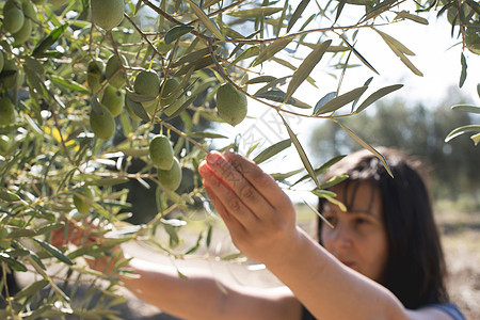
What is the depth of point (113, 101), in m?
0.376
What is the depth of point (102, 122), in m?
0.356
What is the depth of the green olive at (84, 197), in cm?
43.2
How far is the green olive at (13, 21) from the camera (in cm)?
36.3
